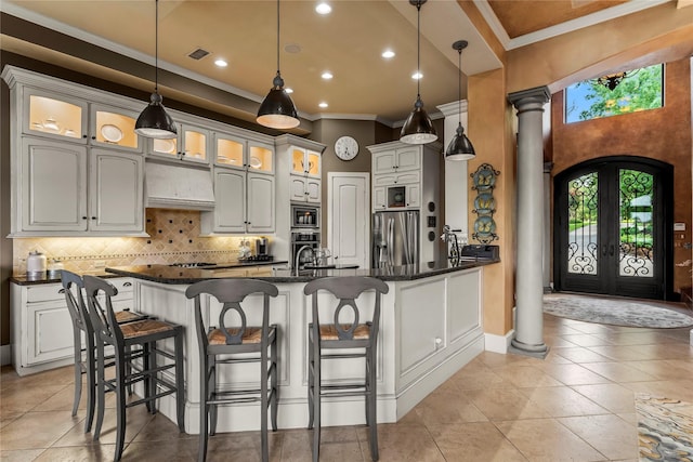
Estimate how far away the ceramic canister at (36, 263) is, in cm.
356.8
